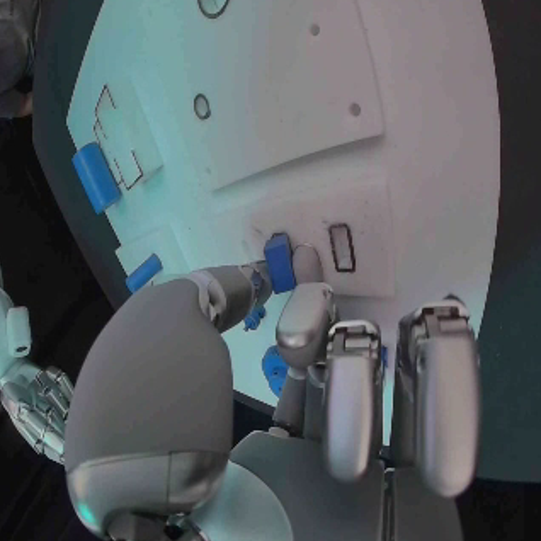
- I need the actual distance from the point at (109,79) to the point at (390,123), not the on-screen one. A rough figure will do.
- Roughly 21 centimeters.
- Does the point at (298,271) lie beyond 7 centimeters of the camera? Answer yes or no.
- yes
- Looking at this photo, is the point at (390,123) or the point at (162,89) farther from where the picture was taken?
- It would be the point at (162,89).
